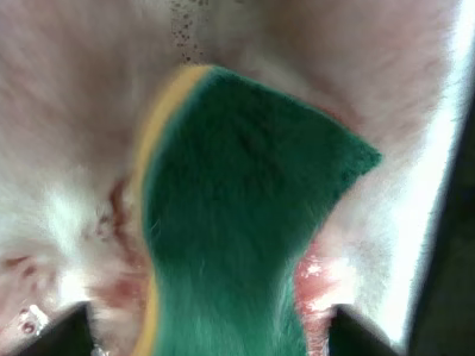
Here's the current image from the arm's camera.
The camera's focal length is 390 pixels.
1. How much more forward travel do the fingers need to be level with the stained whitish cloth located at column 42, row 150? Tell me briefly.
About 0.045 m along the axis.
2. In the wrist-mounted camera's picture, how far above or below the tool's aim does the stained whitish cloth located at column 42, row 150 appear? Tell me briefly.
0.028 m up in the tool frame.
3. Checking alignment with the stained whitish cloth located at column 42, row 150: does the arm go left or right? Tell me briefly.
Going by the photo, left.
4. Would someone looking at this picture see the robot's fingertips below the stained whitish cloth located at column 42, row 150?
Yes.
